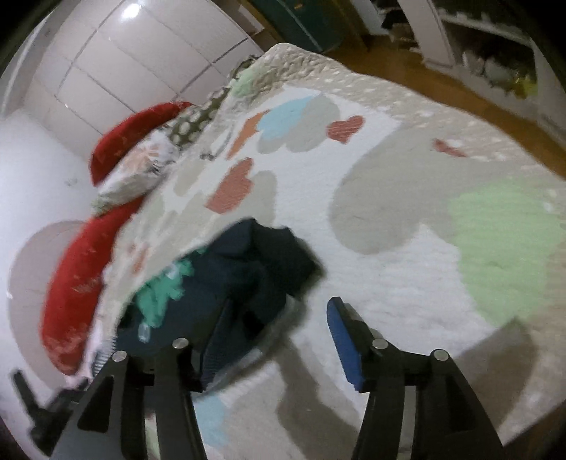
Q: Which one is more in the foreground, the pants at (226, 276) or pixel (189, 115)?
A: the pants at (226, 276)
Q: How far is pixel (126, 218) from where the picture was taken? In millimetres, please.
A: 689 millimetres
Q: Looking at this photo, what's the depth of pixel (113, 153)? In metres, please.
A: 0.630 metres
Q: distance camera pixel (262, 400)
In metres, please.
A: 0.124 metres
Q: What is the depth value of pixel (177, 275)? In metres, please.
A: 0.218 metres
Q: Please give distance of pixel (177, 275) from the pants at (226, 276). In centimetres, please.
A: 11.2 centimetres
